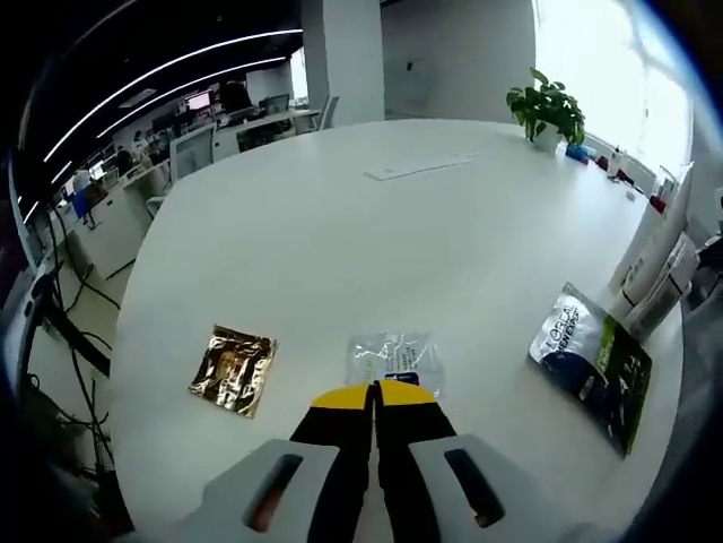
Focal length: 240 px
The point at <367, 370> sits 15.3 centimetres from the camera.
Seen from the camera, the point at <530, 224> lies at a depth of 27.5 centimetres.
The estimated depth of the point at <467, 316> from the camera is 17.9 centimetres.
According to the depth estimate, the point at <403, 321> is 18.0 centimetres from the camera.
